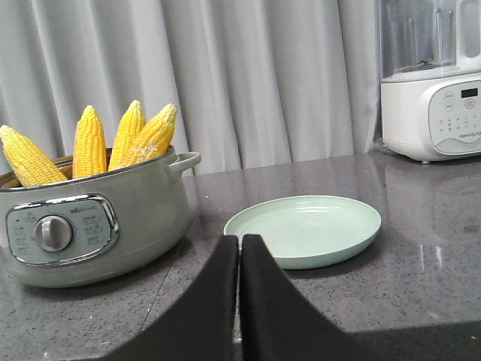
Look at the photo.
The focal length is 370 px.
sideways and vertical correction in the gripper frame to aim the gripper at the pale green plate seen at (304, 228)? right 9.0 cm, down 18.8 cm
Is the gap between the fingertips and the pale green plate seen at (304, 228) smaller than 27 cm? nope
